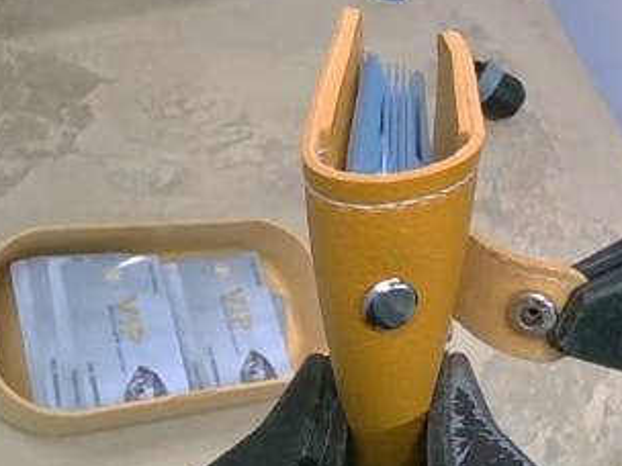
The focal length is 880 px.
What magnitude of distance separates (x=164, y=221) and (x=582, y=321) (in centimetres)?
42.6

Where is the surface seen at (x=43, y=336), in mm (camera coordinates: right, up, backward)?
(-132, -52, -470)

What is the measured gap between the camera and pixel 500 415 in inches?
23.67

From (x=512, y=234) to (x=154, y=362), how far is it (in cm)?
32.4

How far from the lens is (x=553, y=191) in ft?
2.409

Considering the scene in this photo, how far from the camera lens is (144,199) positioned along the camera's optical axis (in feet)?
1.834

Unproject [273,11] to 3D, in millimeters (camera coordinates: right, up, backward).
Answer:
(-26, 170, -682)

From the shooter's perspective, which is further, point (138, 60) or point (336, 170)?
point (138, 60)

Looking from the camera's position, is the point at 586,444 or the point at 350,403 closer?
the point at 350,403

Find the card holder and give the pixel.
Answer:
(391,229)

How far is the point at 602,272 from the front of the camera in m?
0.160

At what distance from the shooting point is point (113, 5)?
2.021 ft

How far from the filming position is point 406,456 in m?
0.096

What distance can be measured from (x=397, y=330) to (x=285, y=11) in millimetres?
610

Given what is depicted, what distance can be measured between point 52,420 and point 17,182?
0.148 meters

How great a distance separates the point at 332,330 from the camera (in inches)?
4.38

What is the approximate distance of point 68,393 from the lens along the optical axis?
461 millimetres

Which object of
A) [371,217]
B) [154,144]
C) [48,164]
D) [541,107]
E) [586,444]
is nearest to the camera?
[371,217]
